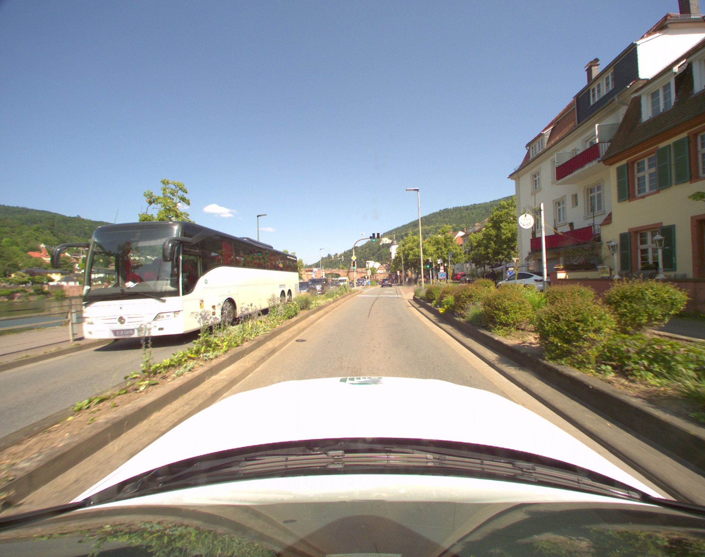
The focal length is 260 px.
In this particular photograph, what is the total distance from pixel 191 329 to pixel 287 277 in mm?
9130

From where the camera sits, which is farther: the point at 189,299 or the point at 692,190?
the point at 692,190

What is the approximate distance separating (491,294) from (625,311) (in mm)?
2152

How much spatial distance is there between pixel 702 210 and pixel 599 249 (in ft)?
14.4

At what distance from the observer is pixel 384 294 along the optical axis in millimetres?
22155

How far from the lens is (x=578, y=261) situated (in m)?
13.6

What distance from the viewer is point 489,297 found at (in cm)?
591

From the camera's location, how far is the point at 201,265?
770 centimetres

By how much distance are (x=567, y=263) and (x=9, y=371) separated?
66.5 ft

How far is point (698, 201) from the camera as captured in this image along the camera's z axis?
988cm

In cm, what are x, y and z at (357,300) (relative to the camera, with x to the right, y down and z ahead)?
(3, 152, 1734)

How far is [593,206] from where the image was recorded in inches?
658

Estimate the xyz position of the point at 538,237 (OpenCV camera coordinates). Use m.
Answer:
(12.41, -2.68, 18.11)

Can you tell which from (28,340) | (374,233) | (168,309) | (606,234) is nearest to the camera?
(168,309)

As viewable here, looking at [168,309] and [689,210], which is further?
[689,210]

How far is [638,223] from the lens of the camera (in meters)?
12.1

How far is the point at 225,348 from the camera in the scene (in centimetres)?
483

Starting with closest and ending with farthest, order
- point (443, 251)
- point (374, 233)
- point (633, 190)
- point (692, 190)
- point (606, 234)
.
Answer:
point (692, 190) < point (633, 190) < point (606, 234) < point (374, 233) < point (443, 251)

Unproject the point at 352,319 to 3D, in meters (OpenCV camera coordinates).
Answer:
(-0.17, 1.55, 9.84)

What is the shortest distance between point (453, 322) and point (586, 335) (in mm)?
4271

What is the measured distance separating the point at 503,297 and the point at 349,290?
1778 centimetres

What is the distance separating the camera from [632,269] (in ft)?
40.6

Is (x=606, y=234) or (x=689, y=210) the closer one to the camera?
(x=689, y=210)
